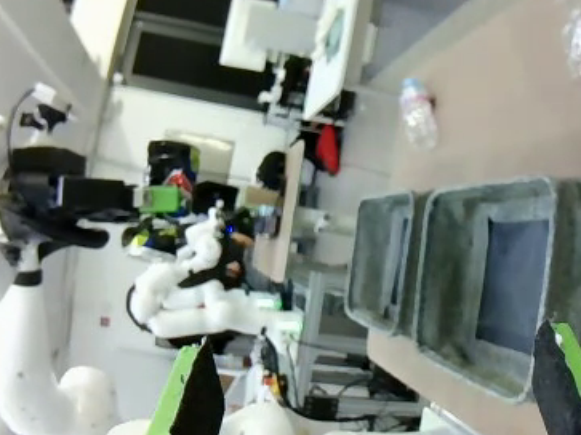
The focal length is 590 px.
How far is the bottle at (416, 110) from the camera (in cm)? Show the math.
Actual span ~ 13.3 cm
Opposite edges: (410, 78), (424, 149)
Apparent span = sqrt((424 - 410)**2 + (149 - 78)**2) = 72 px
Distance from the camera = focal length * actual span / apparent span = 590 * 13.3 / 72 = 109.0 cm
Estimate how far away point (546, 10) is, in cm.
71.2
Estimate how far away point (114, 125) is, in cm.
548.0
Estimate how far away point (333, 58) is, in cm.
207.4
